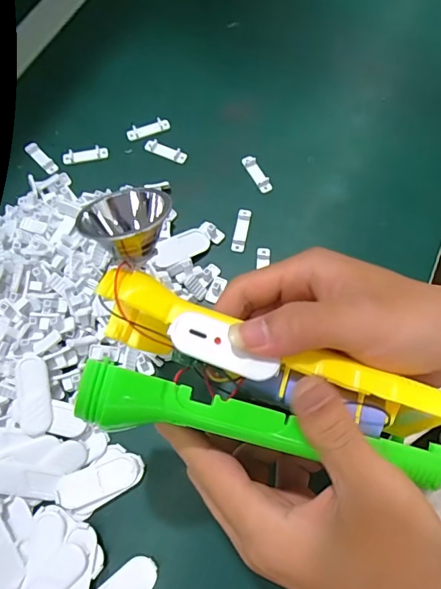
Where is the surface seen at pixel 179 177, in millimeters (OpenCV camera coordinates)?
(-34, -95, 371)

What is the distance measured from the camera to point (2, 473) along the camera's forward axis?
27.4cm

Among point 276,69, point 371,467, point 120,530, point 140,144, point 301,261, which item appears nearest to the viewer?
point 371,467

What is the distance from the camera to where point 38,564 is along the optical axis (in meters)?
0.26

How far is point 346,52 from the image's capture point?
0.43 metres

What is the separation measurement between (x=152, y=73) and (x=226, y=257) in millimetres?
201

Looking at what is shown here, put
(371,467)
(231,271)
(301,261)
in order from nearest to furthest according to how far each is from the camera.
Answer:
(371,467) → (301,261) → (231,271)

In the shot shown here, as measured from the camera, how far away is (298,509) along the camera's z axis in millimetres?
183

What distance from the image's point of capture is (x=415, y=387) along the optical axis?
7.98 inches

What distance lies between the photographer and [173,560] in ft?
0.88

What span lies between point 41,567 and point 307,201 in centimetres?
30.6

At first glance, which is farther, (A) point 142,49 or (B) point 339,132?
(A) point 142,49

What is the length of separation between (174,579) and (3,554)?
3.88 inches

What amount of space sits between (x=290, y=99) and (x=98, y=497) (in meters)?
0.35

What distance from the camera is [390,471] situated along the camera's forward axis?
18.0 cm

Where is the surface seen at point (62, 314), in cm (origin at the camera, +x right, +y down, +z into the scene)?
(-10.8, 1.4, 31.0)

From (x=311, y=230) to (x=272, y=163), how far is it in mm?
69

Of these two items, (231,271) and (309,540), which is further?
(231,271)

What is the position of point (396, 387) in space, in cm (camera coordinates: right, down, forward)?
(7.7, 4.1, 19.9)

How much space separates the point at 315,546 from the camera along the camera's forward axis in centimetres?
17.5

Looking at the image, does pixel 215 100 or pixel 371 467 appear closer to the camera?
pixel 371 467

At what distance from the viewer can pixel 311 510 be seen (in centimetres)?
18.2

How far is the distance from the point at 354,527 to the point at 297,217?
0.784ft
